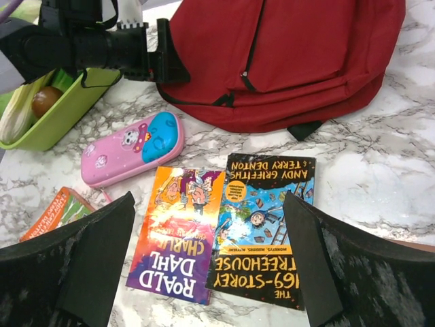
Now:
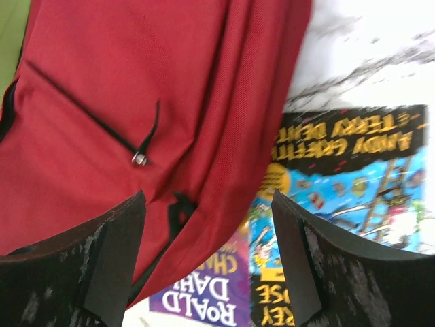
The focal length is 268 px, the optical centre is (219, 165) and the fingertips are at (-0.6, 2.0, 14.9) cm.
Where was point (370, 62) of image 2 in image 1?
[294, 140]
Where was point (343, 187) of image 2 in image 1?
[274, 195]
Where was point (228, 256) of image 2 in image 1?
[199, 242]
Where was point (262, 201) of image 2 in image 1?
[229, 202]
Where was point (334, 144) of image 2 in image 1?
[271, 173]
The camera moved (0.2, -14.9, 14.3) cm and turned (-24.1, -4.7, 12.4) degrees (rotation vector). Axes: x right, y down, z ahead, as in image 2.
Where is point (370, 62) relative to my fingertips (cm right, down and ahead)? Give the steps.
In image 1: (294, 140)
Lens distortion: small
With the camera's turn undone = (294, 140) rotated by (24.1, 4.7, -12.4) degrees = (310, -11)
Parallax in y = -11 - 62 = -73 px
Pixels from centre = -11 - 165 = -176 px
Depth = (focal length · move down - pixels from centre · move ahead) / parallax = (268 · (-14.9) - (-176) · 14.3) / (-73) = (-3993.2 - (-2516.8)) / (-73) = -1476.4 / (-73) = 20.2 cm
Right of the camera ≈ 11.6 cm
Down from the camera ≈ -7.8 cm
Offset = (right, down, depth) - fingertips = (11.6, -7.8, 20.2) - (-0.6, 2.0, 14.9) = (12.2, -9.8, 5.3) cm
Is that point where the fingertips would close? no
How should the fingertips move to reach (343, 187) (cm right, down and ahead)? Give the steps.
In image 1: (274, 195)
Lens distortion: small
With the camera's turn undone = (274, 195) rotated by (24.1, 4.7, -12.4) degrees = (294, 63)
Parallax in y = 63 - 187 = -124 px
Pixels from centre = 63 - 165 = -102 px
Depth = (focal length · move down - pixels from centre · move ahead) / parallax = (268 · (-14.9) - (-102) · 14.3) / (-124) = (-3993.2 - (-1458.6)) / (-124) = -2534.6 / (-124) = 20.4 cm
Right of the camera = (x - centre x) · depth / focal length = (343 - 219) · 20.4 / 268 = 9.4 cm
Down from the camera = (y - centre y) · depth / focal length = (187 - 165) · 20.4 / 268 = 1.7 cm
Offset = (right, down, depth) - fingertips = (9.4, 1.7, 20.4) - (-0.6, 2.0, 14.9) = (10.0, -0.3, 5.5) cm
Is that point where the fingertips would close? no
